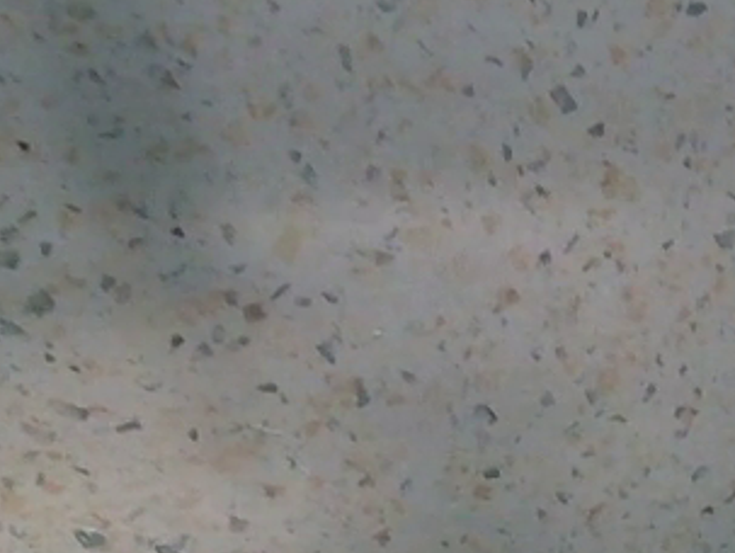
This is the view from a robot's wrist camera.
So how far away from us is the spot at pixel x=112, y=71 in this picture? Answer in mm.
132
So how far away from us is the spot at pixel x=340, y=98 in this picture? Answer in mm.
141
So how far away from us is the spot at pixel x=612, y=8 in this picture? Answer in mm.
151
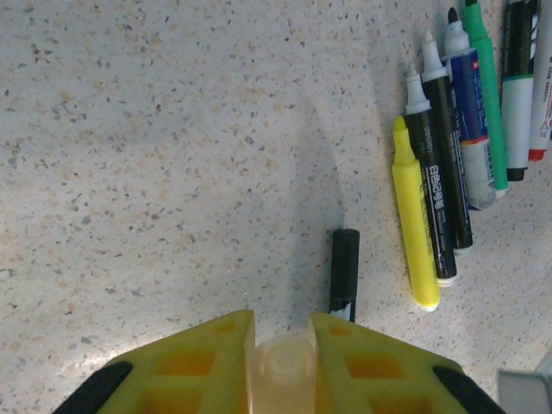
So how far away from us is the spot at pixel x=425, y=312 in this picture? Answer in mm.
231
So how far away from us is the spot at pixel x=216, y=103 in this picture? Answer in mm.
159
So how far away from us is the spot at pixel x=291, y=293 in this picture? Answer in mm.
191
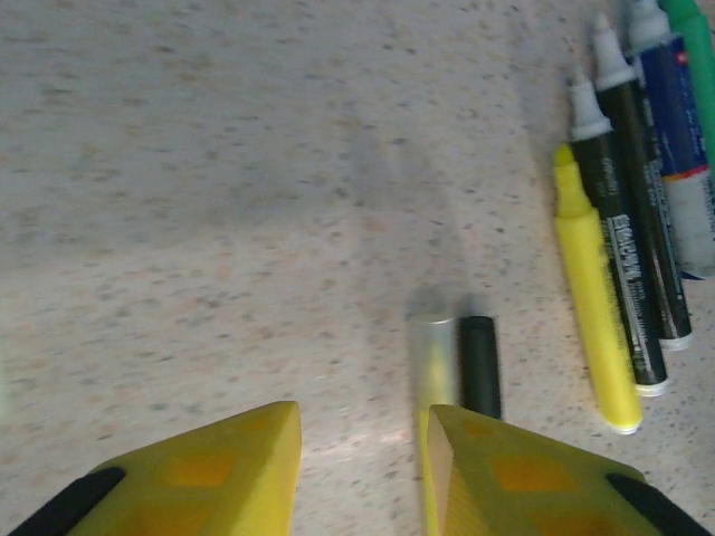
So how far away from us is the spot at pixel x=417, y=172 in this picture? Answer in mm.
159
So how far away from us is the spot at pixel x=155, y=344 in this picture? Answer in mm.
147
So how far away from us is the spot at pixel x=574, y=114 in this picture? Answer in mm.
169
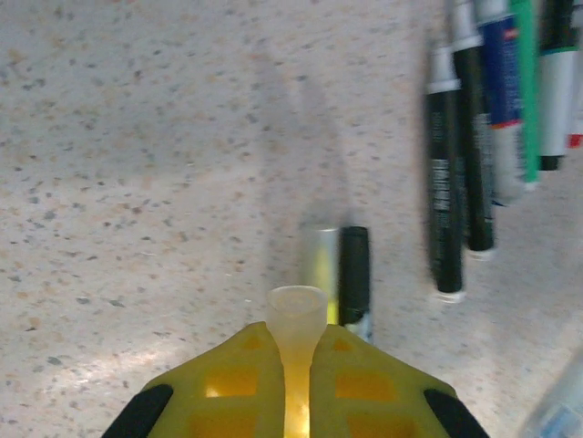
So how far away from us is the spot at pixel x=143, y=238 in this picture? Answer in mm.
141
So how far away from us is the spot at pixel x=483, y=232 in this picture? Answer in mm.
192
So how far away from us is the spot at pixel x=302, y=15 in this picture? Answer in mm.
145
